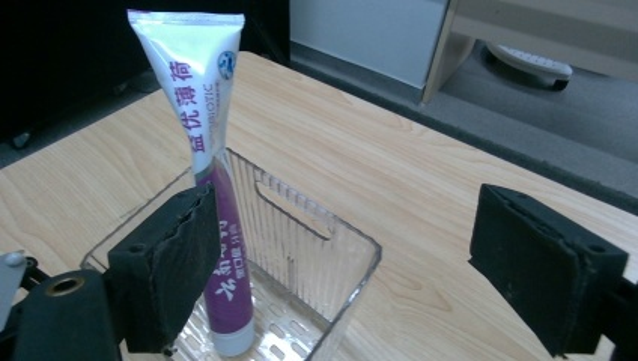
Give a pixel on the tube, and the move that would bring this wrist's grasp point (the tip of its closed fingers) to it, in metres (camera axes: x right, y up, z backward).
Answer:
[206, 151], offset (-0.058, 0.019, -0.031)

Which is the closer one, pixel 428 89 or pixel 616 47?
pixel 616 47

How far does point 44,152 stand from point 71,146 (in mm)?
25

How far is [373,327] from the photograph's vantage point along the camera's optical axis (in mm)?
232

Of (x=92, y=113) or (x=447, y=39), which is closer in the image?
(x=447, y=39)

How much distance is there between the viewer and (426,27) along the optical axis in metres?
1.21

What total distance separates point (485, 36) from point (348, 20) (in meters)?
0.55

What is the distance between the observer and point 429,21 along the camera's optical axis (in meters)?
1.19

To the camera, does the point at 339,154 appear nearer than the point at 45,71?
Yes

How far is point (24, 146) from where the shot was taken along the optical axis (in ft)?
3.97

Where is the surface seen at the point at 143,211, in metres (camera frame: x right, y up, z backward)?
(-0.087, -0.015, -0.162)

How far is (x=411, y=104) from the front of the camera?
1403mm

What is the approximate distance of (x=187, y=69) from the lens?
0.13 metres

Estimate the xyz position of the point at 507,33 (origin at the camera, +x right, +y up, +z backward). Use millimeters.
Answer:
(631, 488, -1081)

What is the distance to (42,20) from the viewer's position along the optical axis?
3.417ft

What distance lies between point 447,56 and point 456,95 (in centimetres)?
19.7

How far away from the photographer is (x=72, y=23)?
1.11m

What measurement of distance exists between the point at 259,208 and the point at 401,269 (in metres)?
0.13
